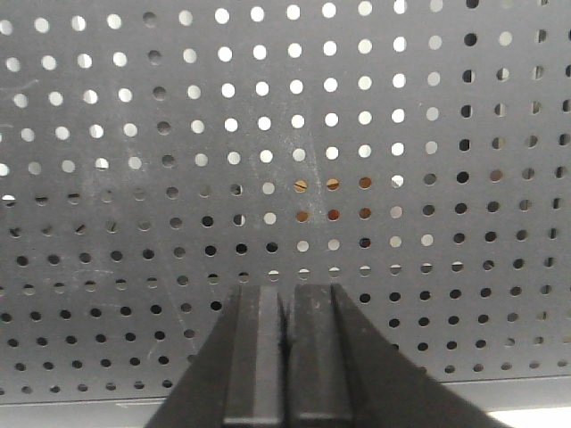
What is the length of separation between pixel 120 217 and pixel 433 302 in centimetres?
16.9

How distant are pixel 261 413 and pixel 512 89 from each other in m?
0.197

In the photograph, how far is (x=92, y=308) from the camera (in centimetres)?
23.7

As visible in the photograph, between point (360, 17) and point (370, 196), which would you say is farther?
point (370, 196)

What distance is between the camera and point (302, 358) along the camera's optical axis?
0.082 m

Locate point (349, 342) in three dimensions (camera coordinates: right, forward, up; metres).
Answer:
(0.012, 0.083, -0.026)

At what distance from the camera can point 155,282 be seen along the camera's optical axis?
0.233 metres

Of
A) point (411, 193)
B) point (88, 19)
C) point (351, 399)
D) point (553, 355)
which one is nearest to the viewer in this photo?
point (351, 399)

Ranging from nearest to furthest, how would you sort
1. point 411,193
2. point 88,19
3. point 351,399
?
point 351,399 < point 88,19 < point 411,193

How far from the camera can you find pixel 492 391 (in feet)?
0.842

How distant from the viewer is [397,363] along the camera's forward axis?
0.248 ft

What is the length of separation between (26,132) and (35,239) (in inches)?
2.12

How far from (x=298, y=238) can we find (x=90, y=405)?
0.510 ft

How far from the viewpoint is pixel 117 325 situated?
240mm

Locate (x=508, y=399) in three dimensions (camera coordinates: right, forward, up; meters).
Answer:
(0.128, 0.257, -0.114)

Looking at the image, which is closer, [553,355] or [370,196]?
[370,196]

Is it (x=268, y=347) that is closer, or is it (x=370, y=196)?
(x=268, y=347)

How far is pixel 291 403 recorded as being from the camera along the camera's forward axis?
7.2 centimetres

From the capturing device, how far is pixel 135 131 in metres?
0.210

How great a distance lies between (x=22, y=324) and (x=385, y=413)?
0.777 ft

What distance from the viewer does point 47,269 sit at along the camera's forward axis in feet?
0.752

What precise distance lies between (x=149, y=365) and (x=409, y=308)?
146 millimetres

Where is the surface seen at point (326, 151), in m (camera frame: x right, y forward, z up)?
(0.020, 0.214, 0.024)
